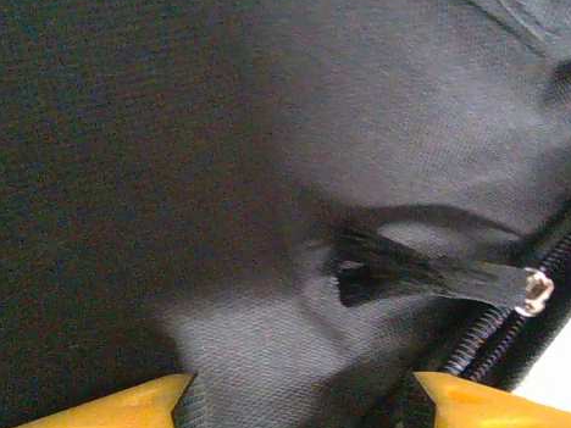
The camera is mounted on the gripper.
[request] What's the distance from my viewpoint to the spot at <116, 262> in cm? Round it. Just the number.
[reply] 9
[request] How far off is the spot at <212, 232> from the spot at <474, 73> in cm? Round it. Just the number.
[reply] 7
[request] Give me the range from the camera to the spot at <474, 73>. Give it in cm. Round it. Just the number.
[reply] 11
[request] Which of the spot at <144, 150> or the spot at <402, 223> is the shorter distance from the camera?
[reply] spot at <144, 150>
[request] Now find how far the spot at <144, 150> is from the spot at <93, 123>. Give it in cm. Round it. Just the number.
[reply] 1
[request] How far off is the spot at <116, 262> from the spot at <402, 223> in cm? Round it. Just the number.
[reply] 6
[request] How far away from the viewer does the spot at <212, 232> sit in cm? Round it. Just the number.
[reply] 9
